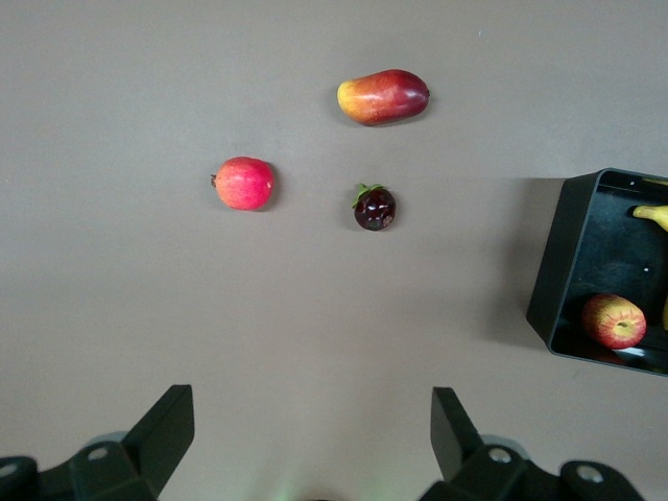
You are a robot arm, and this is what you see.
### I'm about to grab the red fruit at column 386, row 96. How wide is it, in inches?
2.5 inches

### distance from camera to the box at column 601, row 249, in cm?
59.1 centimeters

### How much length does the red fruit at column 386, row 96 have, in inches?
4.5 inches

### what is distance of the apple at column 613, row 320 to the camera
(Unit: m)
0.543 meters

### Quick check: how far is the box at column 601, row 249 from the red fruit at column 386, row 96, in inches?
15.2 inches

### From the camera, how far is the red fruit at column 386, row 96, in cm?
52.4 centimeters

